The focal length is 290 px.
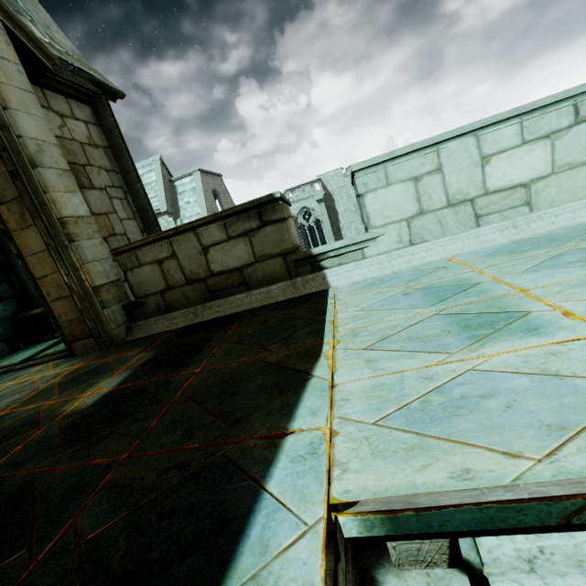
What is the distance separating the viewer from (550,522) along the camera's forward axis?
0.84m

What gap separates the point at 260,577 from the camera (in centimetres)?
82

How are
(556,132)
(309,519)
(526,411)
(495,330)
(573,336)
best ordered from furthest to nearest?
(556,132) > (495,330) > (573,336) > (526,411) > (309,519)

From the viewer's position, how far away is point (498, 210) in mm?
3283

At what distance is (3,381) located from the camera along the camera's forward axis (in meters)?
4.17

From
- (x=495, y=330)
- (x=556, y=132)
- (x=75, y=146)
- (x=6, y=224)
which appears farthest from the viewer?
(x=75, y=146)

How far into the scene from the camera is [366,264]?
3.56 meters

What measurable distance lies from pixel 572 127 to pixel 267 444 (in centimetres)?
414

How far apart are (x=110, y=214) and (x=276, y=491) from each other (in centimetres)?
588

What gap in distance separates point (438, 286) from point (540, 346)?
3.86ft

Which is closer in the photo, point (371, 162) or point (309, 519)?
point (309, 519)

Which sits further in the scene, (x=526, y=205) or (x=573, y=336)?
(x=526, y=205)

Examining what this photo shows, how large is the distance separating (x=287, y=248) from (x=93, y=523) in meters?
3.07

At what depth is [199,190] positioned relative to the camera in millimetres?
29797

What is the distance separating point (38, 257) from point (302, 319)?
3.68 metres

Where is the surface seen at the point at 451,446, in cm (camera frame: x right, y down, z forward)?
(56, 54, 103)

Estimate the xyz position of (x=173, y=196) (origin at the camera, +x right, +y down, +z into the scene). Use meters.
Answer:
(-12.45, -10.07, 30.53)

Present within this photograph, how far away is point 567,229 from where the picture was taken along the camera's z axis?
2.89m

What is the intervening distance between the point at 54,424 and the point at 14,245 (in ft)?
9.62

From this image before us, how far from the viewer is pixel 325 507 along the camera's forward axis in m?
0.96

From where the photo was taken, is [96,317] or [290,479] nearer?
[290,479]

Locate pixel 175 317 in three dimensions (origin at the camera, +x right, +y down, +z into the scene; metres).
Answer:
(-1.66, 0.34, 4.14)

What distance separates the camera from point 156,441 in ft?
5.24
